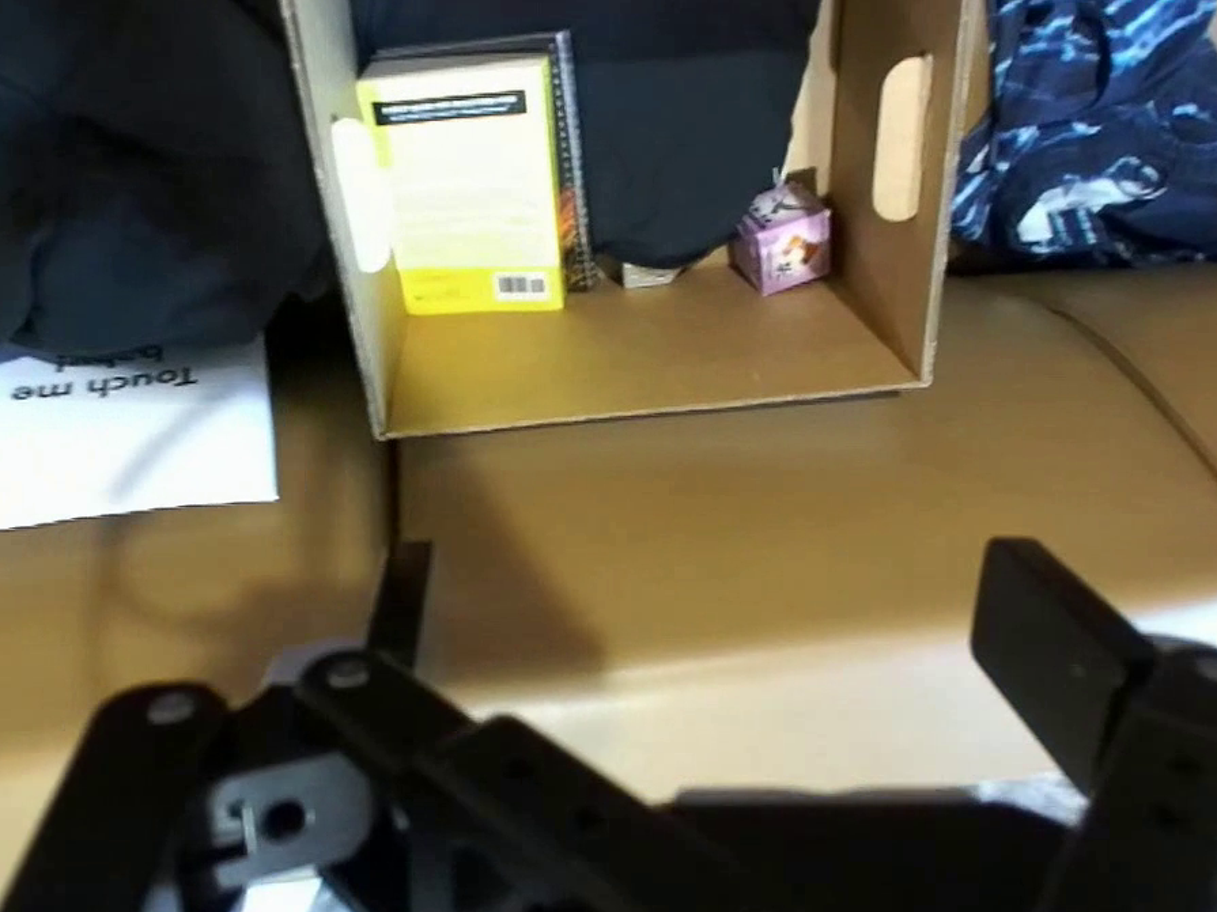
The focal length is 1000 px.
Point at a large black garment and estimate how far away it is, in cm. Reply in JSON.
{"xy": [34, 196], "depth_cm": 65.5}
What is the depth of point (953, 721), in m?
0.657
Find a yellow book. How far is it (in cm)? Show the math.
Position in the image: (468, 184)
Endpoints: (460, 47), (485, 311)
Size in pixels = √((485 − 460)² + (311 − 47)²) = 265 px
True size ≈ 20.9 cm
Depth = focal length × true size / size in pixels = 1000 × 20.9 / 265 = 78.9 cm
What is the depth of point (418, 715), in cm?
10.8
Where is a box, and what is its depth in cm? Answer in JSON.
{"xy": [658, 359], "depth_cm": 76.6}
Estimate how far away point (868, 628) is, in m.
0.625
